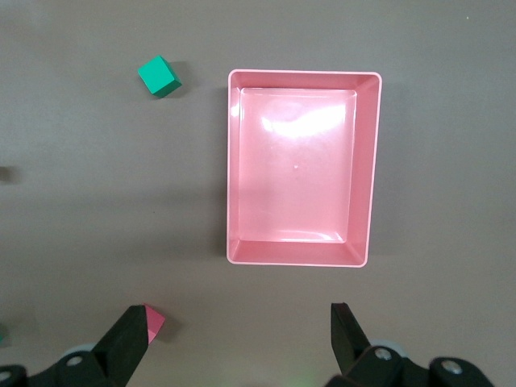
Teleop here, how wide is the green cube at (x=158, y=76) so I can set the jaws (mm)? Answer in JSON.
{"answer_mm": 55}
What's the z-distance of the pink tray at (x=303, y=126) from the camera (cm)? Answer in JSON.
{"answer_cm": 59.4}
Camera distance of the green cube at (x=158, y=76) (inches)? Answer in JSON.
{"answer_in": 21.3}
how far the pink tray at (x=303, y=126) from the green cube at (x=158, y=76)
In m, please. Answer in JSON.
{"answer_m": 0.276}
